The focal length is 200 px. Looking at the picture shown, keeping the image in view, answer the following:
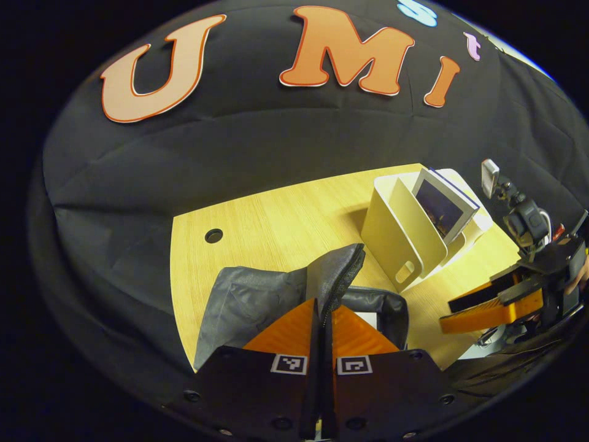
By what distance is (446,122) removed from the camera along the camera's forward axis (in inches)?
22.96

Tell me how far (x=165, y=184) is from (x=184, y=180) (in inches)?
2.53

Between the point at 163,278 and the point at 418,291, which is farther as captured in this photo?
the point at 163,278

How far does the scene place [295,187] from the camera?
0.708 metres

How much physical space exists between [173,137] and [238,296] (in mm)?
452

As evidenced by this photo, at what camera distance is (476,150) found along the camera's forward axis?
2.290 ft

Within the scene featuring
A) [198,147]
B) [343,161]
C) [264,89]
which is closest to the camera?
[264,89]

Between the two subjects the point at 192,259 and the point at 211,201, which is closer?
the point at 192,259

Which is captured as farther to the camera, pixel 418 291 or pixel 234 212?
pixel 234 212

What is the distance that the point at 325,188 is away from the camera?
701mm

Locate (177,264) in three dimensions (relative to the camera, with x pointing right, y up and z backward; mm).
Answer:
(-341, -135, -482)

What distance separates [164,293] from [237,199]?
1.618 ft

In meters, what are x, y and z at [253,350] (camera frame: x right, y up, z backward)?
(-0.022, -0.069, -0.073)

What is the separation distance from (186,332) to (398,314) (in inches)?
17.96

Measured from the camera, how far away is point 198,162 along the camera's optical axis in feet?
1.557

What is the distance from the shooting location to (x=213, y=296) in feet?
1.226

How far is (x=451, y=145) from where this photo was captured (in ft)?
2.417

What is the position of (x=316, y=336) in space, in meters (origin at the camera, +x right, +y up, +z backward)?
(0.009, -0.068, -0.086)

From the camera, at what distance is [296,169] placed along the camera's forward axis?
2.091 feet

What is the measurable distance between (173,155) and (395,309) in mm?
643

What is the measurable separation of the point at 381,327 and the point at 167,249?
29.05 inches

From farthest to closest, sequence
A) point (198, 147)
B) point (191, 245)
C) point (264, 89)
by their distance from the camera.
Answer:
point (191, 245) > point (198, 147) > point (264, 89)

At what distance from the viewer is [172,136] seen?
37.4 cm
